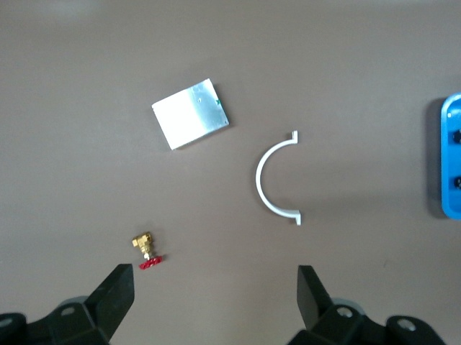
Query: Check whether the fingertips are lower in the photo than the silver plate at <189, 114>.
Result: yes
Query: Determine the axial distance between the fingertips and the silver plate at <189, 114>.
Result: 41.6 centimetres
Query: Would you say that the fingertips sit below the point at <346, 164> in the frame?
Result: yes
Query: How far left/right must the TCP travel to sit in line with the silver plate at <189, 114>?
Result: left: 7.7 centimetres
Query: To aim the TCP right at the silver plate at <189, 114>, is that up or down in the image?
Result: up
